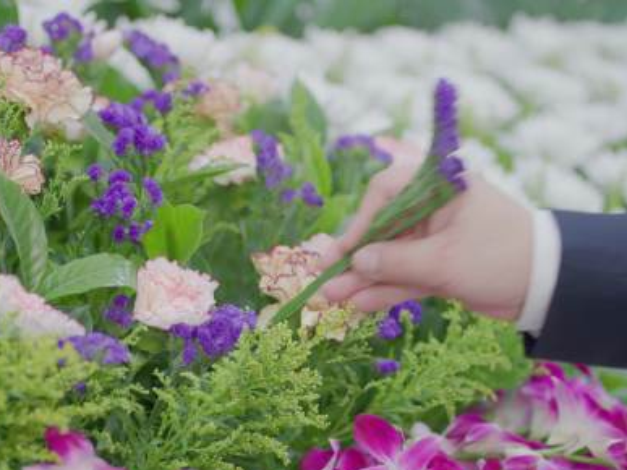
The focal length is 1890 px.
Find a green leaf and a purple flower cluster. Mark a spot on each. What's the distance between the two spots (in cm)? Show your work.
Green leaf: at (23, 230), depth ≈ 115.9 cm
Purple flower cluster: at (447, 135), depth ≈ 111.5 cm
Offset in the image plane ≈ 26.1 cm
Depth offset = 115.9 - 111.5 = 4.4 cm
Total distance = sqrt(offset in the image plane^2 + depth offset^2) = sqrt(26.1^2 + 4.4^2) = 26.5 cm
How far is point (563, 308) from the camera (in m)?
1.316
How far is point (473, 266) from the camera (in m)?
1.242
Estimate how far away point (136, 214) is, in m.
1.245
